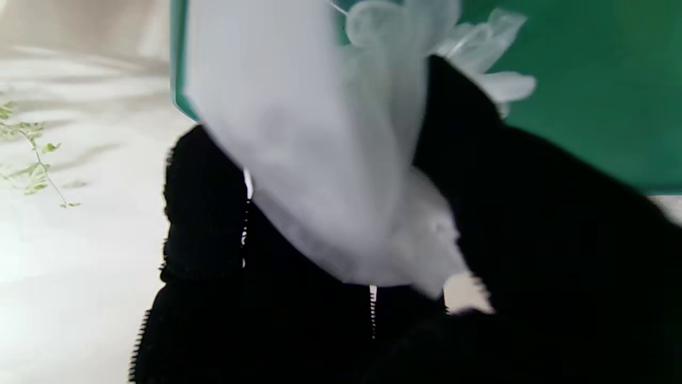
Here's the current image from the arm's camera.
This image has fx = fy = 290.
### Could you check which is nearer to the camera, the point at column 602, row 79 or point column 112, row 216? Tell me briefly.
The point at column 602, row 79 is in front.

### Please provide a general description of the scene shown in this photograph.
Black gripper parts with serrated edges extend across the view, and a blurry, translucent whitish item appears in front of them. Behind these is a flat green surface, with a pale surface beside it. A sprig of small green leaves is visible at the left.

### distance camera point column 126, row 218
Tell me briefly.
316mm from the camera.

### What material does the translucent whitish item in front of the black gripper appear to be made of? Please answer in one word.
Plastic

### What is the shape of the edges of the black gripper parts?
The edges are serrated, with rows of small, regular teeth.

